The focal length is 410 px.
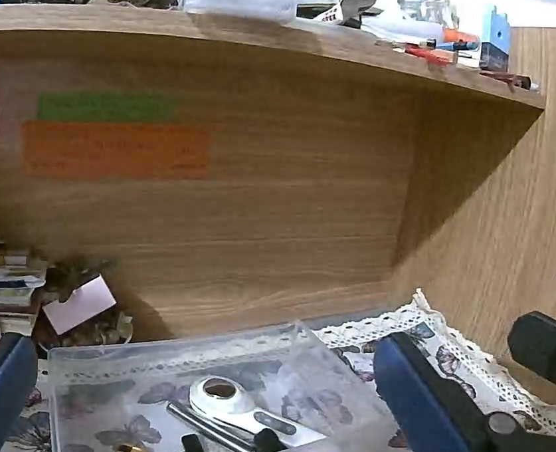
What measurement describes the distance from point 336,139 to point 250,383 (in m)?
0.319

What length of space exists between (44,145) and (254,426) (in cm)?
35.0

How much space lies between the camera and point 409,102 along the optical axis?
0.561 m

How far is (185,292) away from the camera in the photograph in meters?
0.501

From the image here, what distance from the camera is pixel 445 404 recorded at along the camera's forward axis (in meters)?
0.080

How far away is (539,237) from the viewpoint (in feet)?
1.328

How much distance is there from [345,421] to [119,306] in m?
0.297

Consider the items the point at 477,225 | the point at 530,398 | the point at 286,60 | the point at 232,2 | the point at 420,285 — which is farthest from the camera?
the point at 420,285

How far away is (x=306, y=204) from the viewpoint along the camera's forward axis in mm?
538

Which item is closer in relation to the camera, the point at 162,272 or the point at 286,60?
the point at 286,60

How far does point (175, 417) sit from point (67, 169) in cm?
28.1

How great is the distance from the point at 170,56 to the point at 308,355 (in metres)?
0.325

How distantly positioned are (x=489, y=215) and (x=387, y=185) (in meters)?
0.168

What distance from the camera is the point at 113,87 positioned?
1.266ft

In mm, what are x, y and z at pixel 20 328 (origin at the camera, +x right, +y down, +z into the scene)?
(-236, 99, 317)

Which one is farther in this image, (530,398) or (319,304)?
(319,304)

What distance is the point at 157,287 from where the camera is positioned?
482 mm

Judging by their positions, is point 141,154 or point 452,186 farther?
point 452,186

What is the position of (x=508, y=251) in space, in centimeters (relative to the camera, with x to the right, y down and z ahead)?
(28.6, 3.1, 44.5)

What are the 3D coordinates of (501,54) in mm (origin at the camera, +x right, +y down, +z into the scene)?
(277, -199, 407)

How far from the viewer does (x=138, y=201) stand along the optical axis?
439 millimetres

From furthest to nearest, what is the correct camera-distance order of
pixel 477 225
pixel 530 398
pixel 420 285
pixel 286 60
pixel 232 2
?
pixel 420 285, pixel 477 225, pixel 530 398, pixel 286 60, pixel 232 2

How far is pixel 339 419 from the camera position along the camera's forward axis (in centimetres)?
36.9
